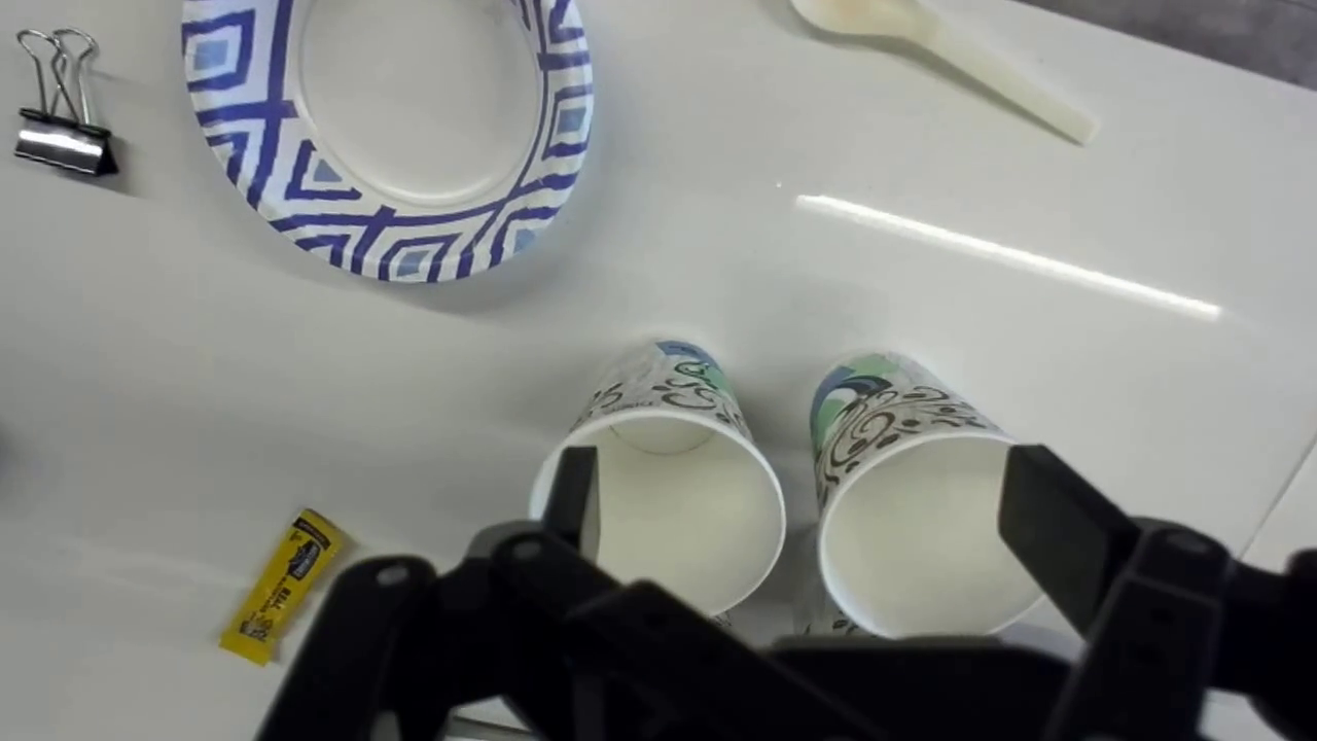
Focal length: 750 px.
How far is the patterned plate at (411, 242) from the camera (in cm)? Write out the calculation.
Physical span ≈ 14.7 cm
Opposite edges: (206, 142), (591, 142)
Span in the image = 591 - 206 = 385 px
Distance from the camera = focal length · physical span / span in the image = 750 · 14.7 / 385 = 28.6 cm
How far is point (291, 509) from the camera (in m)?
0.395
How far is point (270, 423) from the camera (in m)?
0.375
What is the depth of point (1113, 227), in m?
0.327
